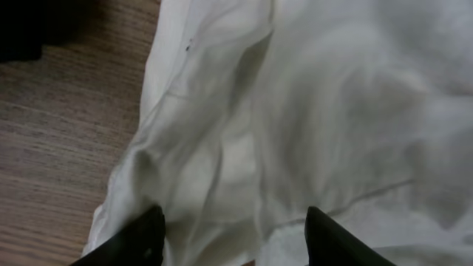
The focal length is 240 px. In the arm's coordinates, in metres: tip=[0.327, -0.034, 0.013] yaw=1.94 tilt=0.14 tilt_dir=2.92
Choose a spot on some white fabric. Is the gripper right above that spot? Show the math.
White fabric: pixel (307, 110)
Where the gripper would land: (231, 188)
Error right in the picture ≈ 0.035 m
Error up in the picture ≈ 0.037 m
Picture right, in the arm's axes = (cos(yaw), sin(yaw)) = (cos(1.94), sin(1.94)) = (-0.361, 0.933)
Picture up, in the arm's axes = (-sin(yaw), cos(yaw)) = (-0.933, -0.361)
Move = error right × picture right + error up × picture up = 0.035 × (-0.361, 0.933) + 0.037 × (-0.933, -0.361) = (-0.047, 0.019) m
New position = tip + move = (0.327, -0.034) + (-0.047, 0.019) = (0.280, -0.015) m
Length of the move = √((-0.047)² + 0.019²) = 0.051 m
Lined up (within 0.02 m)? 0.051 ≥ 0.02, so no
